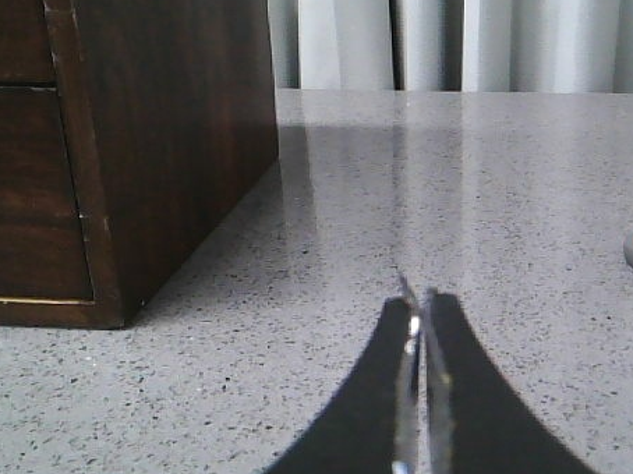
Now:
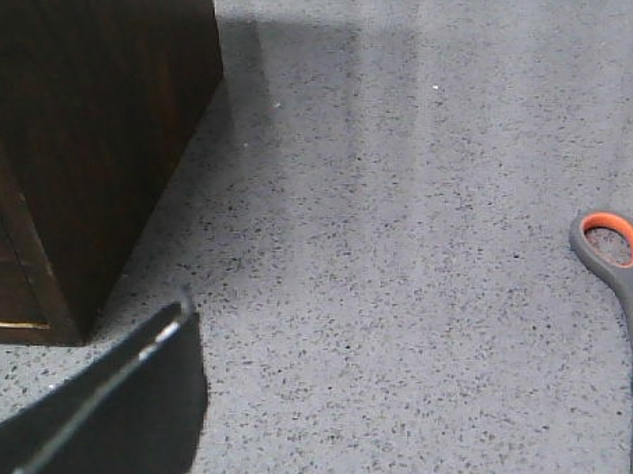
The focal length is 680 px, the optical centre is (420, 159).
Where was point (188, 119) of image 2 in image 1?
[244, 175]
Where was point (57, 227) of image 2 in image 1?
[119, 187]
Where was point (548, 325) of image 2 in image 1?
[608, 317]
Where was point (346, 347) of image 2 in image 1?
hidden
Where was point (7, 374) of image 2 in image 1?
[45, 349]
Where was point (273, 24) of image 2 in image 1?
[326, 127]
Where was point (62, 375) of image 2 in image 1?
[99, 350]
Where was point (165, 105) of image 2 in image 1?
[225, 145]
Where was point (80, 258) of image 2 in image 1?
[134, 233]
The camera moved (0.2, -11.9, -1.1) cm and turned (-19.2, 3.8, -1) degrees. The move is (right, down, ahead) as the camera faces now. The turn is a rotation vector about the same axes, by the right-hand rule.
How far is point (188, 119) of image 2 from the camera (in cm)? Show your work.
Same point in image 1: (244, 175)
Lens distortion: small
Without the rotation = (244, 175) rotated by (19.2, -3.8, 1) degrees = (186, -66)
Parallax in y = -66 − 119 = -185 px
Pixels from centre = -66 − 159 = -225 px
Depth = (focal length × move down − pixels from centre × move ahead) ÷ parallax = (680 × (-11.9) − (-225) × (-1.1)) ÷ (-185) = (-8092 − 247.5) ÷ (-185) = -8339.5 ÷ (-185) = 45.1 cm
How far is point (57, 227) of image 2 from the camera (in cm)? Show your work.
Same point in image 1: (119, 187)
Lens distortion: small
Without the rotation = (119, 187) rotated by (19.2, -3.8, 1) degrees = (49, -56)
Parallax in y = -56 − 227 = -283 px
Pixels from centre = -56 − 159 = -215 px
Depth = (focal length × move down − pixels from centre × move ahead) ÷ parallax = (680 × (-11.9) − (-215) × (-1.1)) ÷ (-283) = (-8092 − 236.5) ÷ (-283) = -8328.5 ÷ (-283) = 29.4 cm
